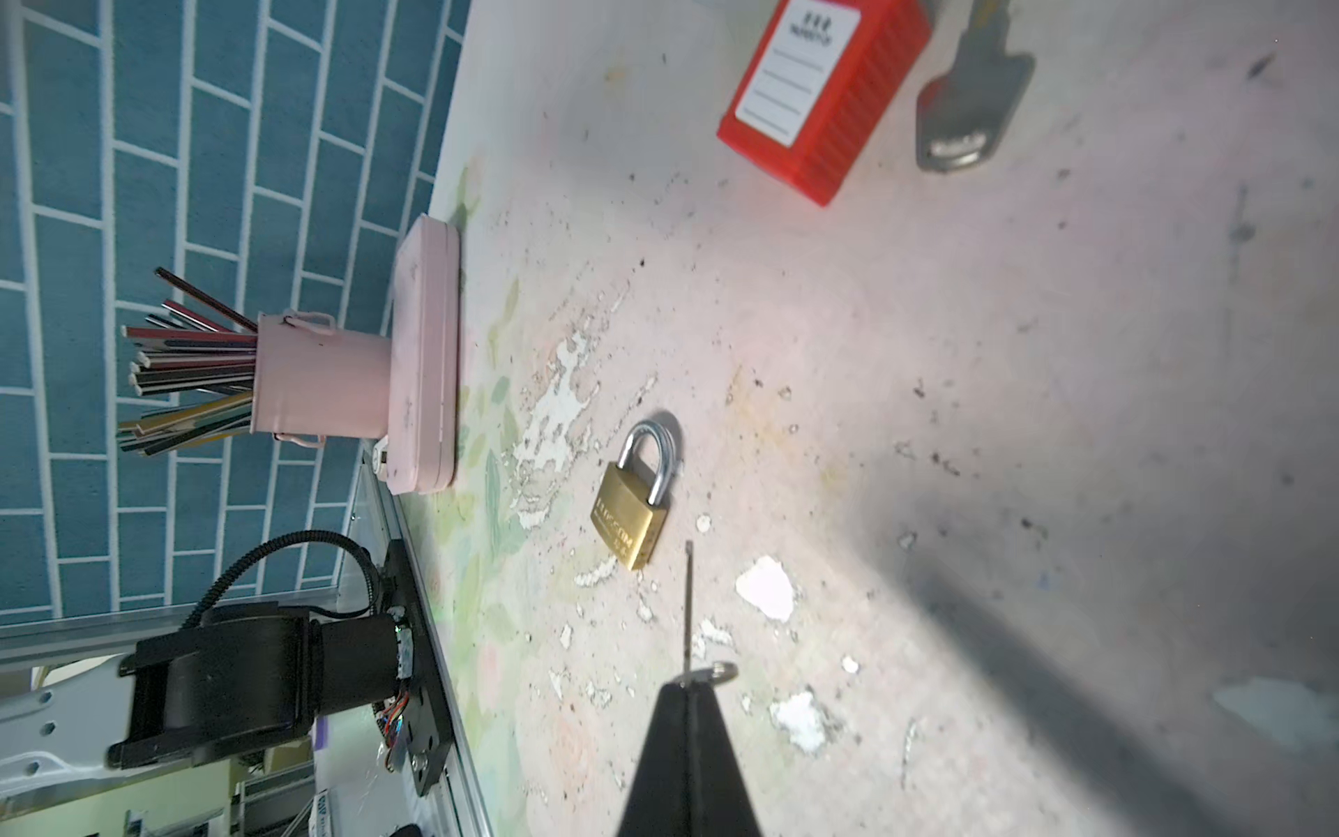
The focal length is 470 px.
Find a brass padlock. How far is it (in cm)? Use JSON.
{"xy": [630, 513], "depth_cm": 18.5}
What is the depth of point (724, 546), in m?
0.162
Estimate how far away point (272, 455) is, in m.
0.551
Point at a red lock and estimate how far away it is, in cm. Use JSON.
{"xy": [839, 50], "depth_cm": 11.8}
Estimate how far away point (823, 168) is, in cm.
13.0
